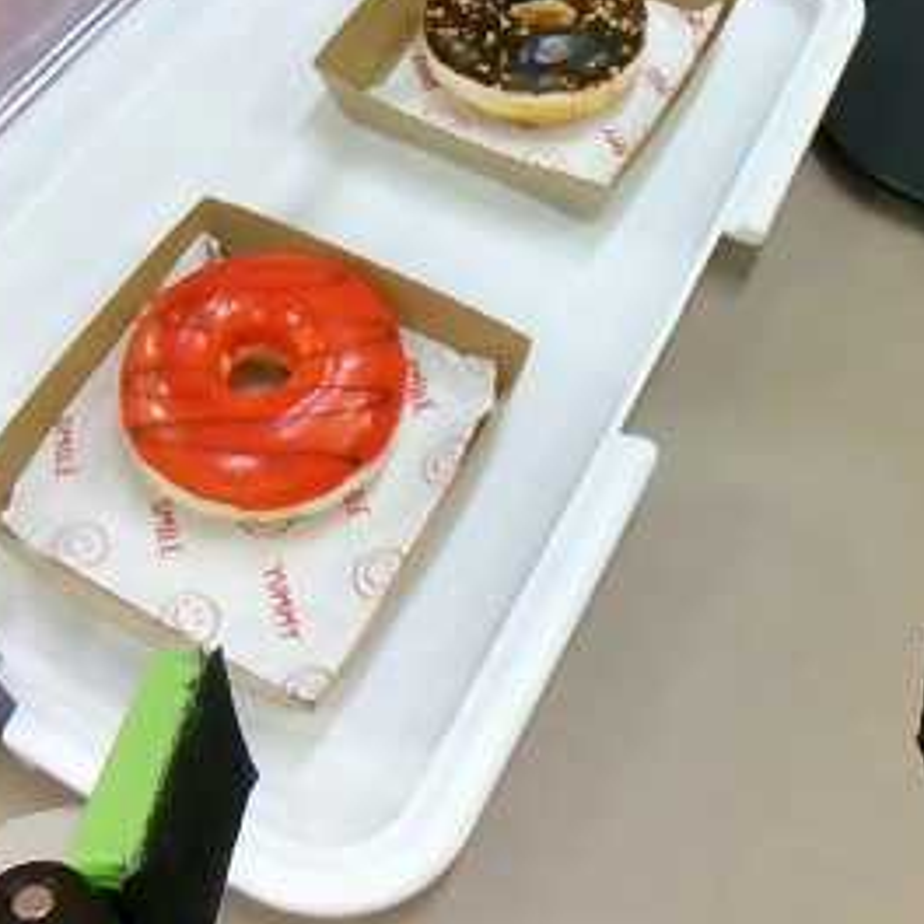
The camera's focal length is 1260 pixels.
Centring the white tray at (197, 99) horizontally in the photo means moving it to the right.
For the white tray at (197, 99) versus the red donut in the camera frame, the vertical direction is up.
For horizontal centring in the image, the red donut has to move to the right.
